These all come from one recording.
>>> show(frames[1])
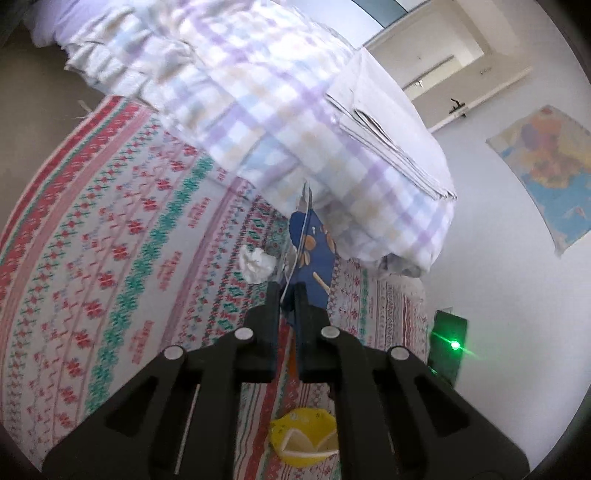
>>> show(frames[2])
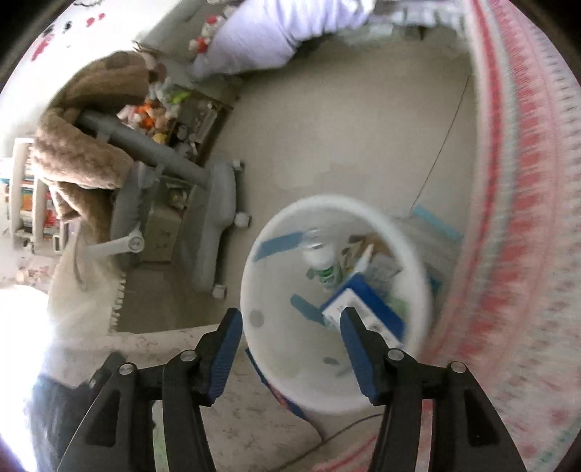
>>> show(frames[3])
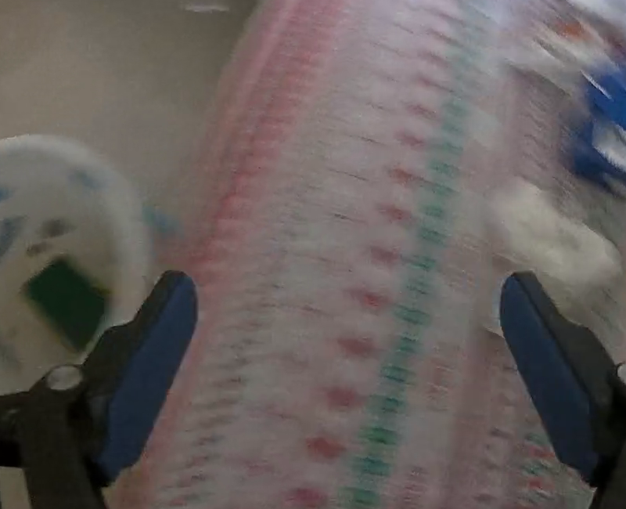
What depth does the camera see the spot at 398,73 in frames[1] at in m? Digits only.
2.029
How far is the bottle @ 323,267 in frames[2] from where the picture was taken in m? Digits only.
0.249
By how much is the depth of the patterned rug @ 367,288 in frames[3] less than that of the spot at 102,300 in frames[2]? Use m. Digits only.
0.257
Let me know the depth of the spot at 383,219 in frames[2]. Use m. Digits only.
0.140
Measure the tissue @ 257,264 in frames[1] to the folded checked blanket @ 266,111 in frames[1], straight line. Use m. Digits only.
0.165
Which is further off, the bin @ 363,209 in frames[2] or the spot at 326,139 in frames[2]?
spot at 326,139 in frames[2]
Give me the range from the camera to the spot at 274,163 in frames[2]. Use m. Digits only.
0.759
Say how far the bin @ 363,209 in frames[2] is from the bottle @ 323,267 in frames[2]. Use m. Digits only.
0.110
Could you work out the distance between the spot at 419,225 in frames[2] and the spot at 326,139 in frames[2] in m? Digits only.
0.421
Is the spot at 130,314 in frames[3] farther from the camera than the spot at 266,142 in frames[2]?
nope
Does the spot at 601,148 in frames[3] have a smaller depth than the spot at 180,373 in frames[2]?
nope
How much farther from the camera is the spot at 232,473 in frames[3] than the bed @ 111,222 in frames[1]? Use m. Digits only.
0.059
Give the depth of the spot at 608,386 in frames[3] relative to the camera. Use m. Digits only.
0.072
